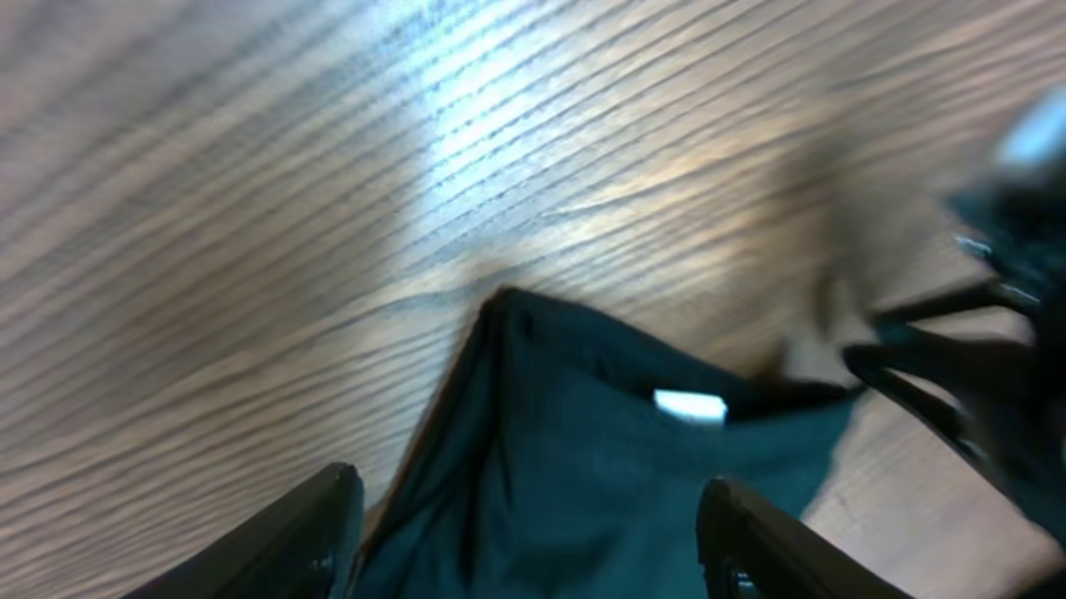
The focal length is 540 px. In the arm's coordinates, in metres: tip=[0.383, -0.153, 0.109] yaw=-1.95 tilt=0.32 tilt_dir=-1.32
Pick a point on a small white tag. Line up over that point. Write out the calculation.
Small white tag: at (702, 408)
Where the gripper would land: (451, 309)
Gap right in the picture ≈ 0.108 m
Gap up in the picture ≈ -0.052 m
Picture right, in the arm's axes = (cos(yaw), sin(yaw)) = (cos(-1.95), sin(-1.95)) = (-0.370, -0.929)
Picture up, in the arm's axes = (-sin(yaw), cos(yaw)) = (0.929, -0.370)
Move = gap right × picture right + gap up × picture up = 0.108 × (-0.370, -0.929) + (-0.052) × (0.929, -0.370) = (-0.088, -0.081) m
Target = tip + move = (0.383, -0.153) + (-0.088, -0.081) = (0.295, -0.234) m
Distance to move = √((-0.088)² + (-0.081)²) = 0.120 m
Already lined up (within 0.02 m)? 0.120 ≥ 0.02, so no
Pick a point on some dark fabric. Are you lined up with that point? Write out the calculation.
Dark fabric: at (542, 509)
Where the gripper would land: (451, 309)
Gap right in the picture ≈ 0.034 m
Gap up in the picture ≈ -0.091 m
Picture right, in the arm's axes = (cos(yaw), sin(yaw)) = (cos(-1.95), sin(-1.95)) = (-0.370, -0.929)
Picture up, in the arm's axes = (-sin(yaw), cos(yaw)) = (0.929, -0.370)
Move = gap right × picture right + gap up × picture up = 0.034 × (-0.370, -0.929) + (-0.091) × (0.929, -0.370) = (-0.097, 0.002) m
Target = tip + move = (0.383, -0.153) + (-0.097, 0.002) = (0.286, -0.151) m
Distance to move = √((-0.097)² + 0.002²) = 0.097 m
Lined up (within 0.02 m)? 0.097 ≥ 0.02, so no
